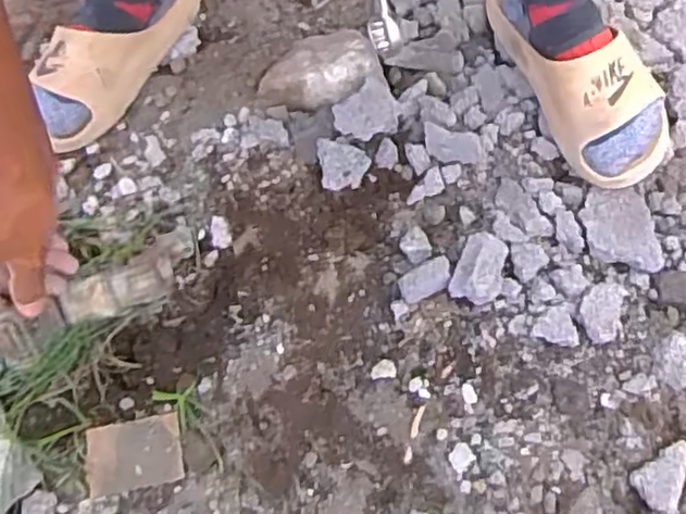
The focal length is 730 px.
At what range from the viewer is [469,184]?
72.5cm

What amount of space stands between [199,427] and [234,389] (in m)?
0.043

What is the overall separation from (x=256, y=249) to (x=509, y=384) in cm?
27.1

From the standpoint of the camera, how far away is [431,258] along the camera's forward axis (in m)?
0.692

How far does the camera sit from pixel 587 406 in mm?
633

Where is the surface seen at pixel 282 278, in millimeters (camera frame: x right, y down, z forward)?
(-56, 19, 713)

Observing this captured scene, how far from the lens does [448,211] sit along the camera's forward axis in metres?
0.717

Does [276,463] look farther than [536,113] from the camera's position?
No

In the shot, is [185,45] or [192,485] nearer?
[192,485]

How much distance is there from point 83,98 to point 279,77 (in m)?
0.212

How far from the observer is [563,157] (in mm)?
714

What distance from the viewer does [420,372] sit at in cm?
67.0

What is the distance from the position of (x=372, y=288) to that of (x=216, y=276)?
0.495 feet

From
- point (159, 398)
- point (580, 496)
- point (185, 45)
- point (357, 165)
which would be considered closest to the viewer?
point (580, 496)

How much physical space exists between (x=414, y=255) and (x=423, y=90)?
186 mm

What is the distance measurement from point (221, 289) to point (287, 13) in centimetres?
36.9

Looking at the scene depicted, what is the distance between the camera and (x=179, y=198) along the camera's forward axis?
77.0 cm

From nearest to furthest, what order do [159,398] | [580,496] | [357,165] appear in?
[580,496]
[159,398]
[357,165]

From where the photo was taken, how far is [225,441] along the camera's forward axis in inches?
26.63

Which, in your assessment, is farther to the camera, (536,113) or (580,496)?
(536,113)

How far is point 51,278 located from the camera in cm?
60.2

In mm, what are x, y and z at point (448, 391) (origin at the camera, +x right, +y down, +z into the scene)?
(95, 119, 658)

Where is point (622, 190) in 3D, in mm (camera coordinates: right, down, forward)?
(271, -64, 684)
